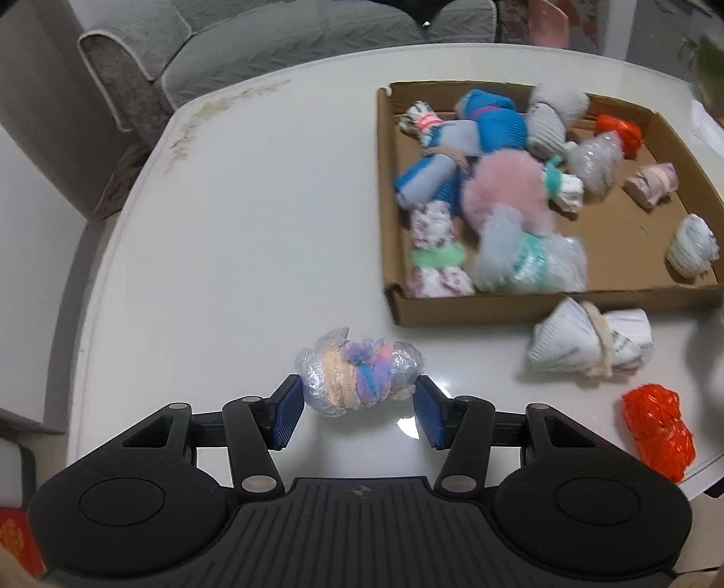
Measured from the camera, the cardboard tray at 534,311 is 17 centimetres away.
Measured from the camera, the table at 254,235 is 26 centimetres away.
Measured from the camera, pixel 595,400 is 16 centimetres away.
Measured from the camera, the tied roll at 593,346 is 14 centimetres away.
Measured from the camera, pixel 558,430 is 8 centimetres away.
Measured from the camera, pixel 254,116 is 36 centimetres away.
